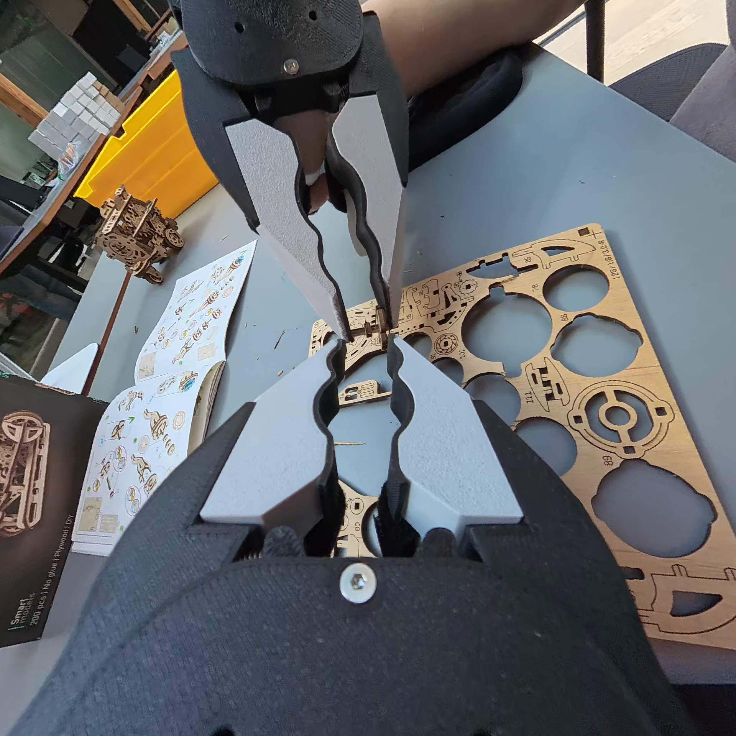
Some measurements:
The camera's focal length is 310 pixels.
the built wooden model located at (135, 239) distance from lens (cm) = 39
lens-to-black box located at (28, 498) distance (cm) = 25
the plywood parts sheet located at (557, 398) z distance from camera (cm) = 13
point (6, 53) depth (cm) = 411
